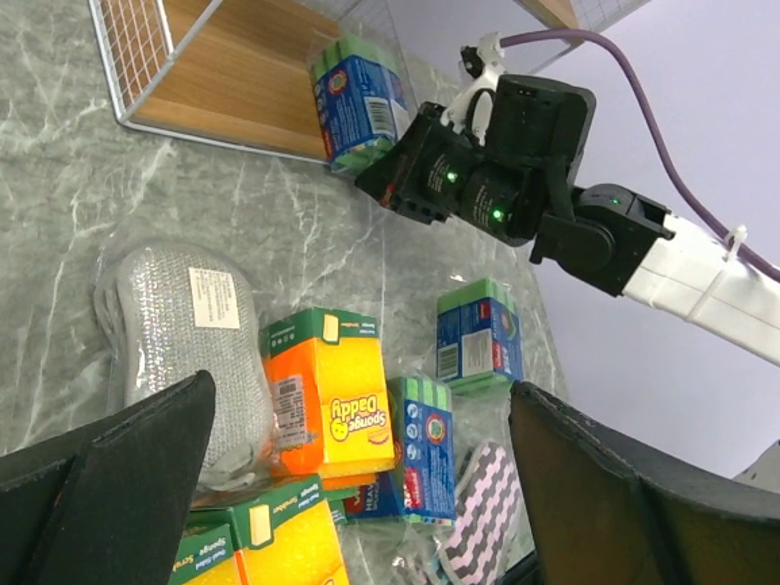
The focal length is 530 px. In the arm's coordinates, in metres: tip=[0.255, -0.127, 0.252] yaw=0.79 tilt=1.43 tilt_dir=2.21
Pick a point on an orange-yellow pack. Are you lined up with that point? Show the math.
Orange-yellow pack: pixel (321, 354)
Where the gripper would land if lowered vertically: (61, 489)
Offset right in the picture: about 0.126 m
Offset up in the picture: about 0.106 m
Picture right, in the arm's axes = (cos(yaw), sin(yaw)) = (cos(0.79), sin(0.79)) = (0.704, 0.710)
Picture up, in the arm's axes = (-sin(yaw), cos(yaw)) = (-0.710, 0.704)
Move = offset right * picture right + offset up * picture up = 0.126 * (0.704, 0.710) + 0.106 * (-0.710, 0.704) = (0.013, 0.164) m
Goal = tip + move = (0.255, -0.127) + (0.013, 0.164) = (0.268, 0.037) m
Length of the move = sqrt(0.013^2 + 0.164^2) = 0.165 m
Lined up (within 0.02 m)? 0.165 >= 0.02, so no
